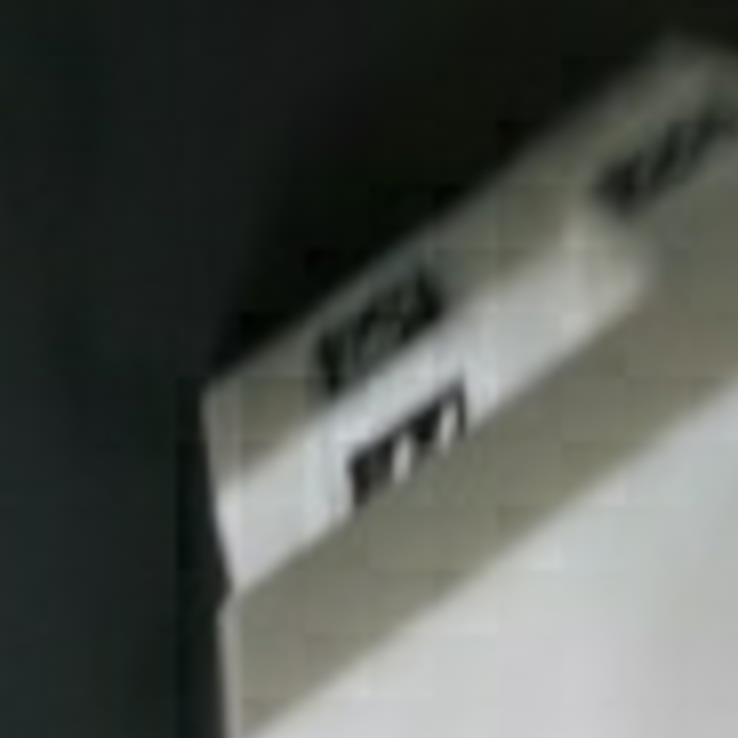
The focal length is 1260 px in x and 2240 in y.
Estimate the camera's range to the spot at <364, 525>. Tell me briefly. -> 145 millimeters from the camera.
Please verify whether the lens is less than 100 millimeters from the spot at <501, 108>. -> no
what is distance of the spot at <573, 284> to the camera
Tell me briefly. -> Approximately 191 millimeters.
